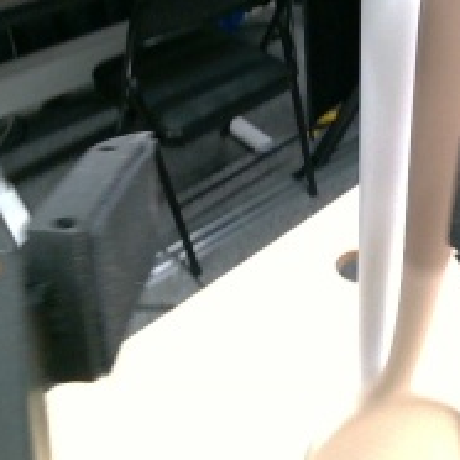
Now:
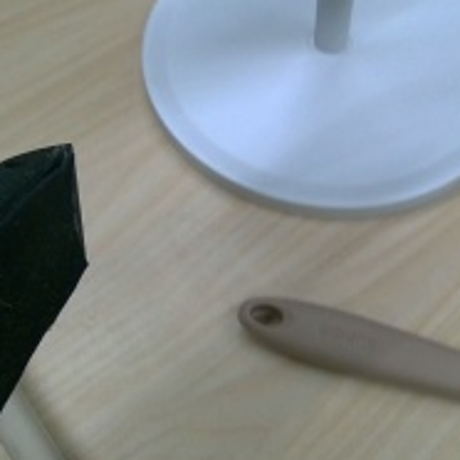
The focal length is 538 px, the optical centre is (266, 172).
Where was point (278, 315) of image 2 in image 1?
out of view
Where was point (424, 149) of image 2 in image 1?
out of view
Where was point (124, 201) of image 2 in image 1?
out of view
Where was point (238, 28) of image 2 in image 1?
out of view
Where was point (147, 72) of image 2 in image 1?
out of view
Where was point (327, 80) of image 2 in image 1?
out of view
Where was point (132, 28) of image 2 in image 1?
out of view
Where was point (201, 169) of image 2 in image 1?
out of view
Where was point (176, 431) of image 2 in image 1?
out of view
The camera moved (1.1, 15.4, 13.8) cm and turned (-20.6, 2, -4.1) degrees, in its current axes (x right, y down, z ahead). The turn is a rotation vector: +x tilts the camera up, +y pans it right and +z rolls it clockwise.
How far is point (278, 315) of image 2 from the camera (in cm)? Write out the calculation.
In image 1: out of view, so can't triangulate
Depth by eye: about 21.8 cm
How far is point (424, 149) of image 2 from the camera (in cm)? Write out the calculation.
In image 1: out of view, so can't triangulate
Depth by eye: about 26.6 cm
